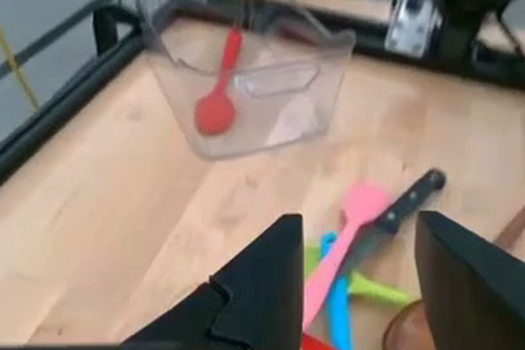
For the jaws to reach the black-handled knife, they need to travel 2in to the right, 6in down and 11in forward.
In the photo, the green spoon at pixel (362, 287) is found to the right of the gripper.
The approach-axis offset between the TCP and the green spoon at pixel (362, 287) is 9in.
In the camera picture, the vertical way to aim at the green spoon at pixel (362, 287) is down.
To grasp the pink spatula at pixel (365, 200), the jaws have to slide right.
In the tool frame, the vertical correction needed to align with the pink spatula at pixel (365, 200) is 6in down.
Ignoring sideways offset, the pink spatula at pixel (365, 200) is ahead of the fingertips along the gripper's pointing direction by 13in.
